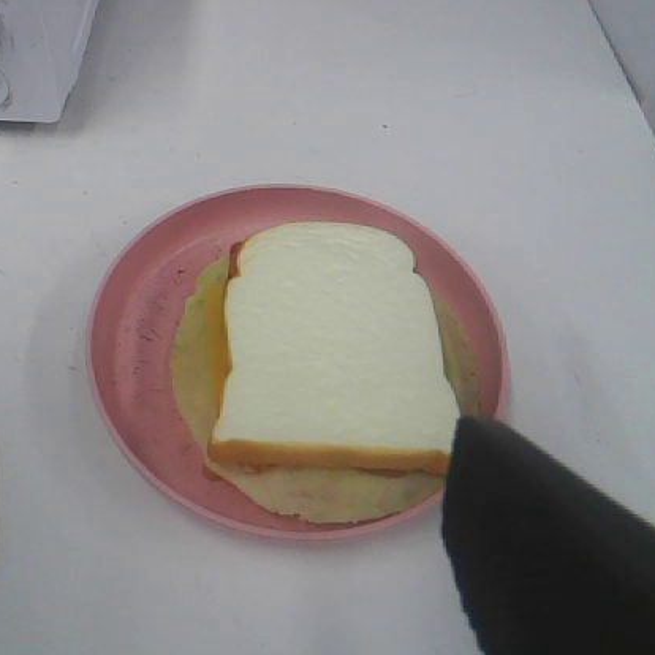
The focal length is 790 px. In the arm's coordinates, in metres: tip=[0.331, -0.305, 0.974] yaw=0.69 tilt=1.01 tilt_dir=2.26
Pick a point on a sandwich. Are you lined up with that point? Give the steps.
Sandwich: at (334, 347)
Where the gripper would land if lowered vertically: below the picture
Offset right in the picture ≈ 0.060 m
Offset up in the picture ≈ 0.141 m
Picture right, in the arm's axes = (cos(yaw), sin(yaw)) = (cos(0.69), sin(0.69)) = (0.771, 0.637)
Picture up, in the arm's axes = (-sin(yaw), cos(yaw)) = (-0.637, 0.771)
Move = offset right · picture right + offset up · picture up = 0.060 · (0.771, 0.637) + 0.141 · (-0.637, 0.771) = (-0.044, 0.147) m
New position = tip + move = (0.331, -0.305) + (-0.044, 0.147) = (0.287, -0.158) m
Distance to move = √((-0.044)² + 0.147²) = 0.153 m
Lined up (within 0.02 m)? 0.153 ≥ 0.02, so no
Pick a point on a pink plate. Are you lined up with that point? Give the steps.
Pink plate: at (128, 352)
Where the gripper would land if lowered vertically: below the picture
Offset right in the picture ≈ -0.039 m
Offset up in the picture ≈ 0.167 m
Picture right, in the arm's axes = (cos(yaw), sin(yaw)) = (cos(0.69), sin(0.69)) = (0.771, 0.637)
Picture up, in the arm's axes = (-sin(yaw), cos(yaw)) = (-0.637, 0.771)
Move = offset right · picture right + offset up · picture up = -0.039 · (0.771, 0.637) + 0.167 · (-0.637, 0.771) = (-0.136, 0.104) m
New position = tip + move = (0.331, -0.305) + (-0.136, 0.104) = (0.195, -0.201) m
Distance to move = √((-0.136)² + 0.104²) = 0.171 m
Lined up (within 0.02 m)? 0.171 ≥ 0.02, so no
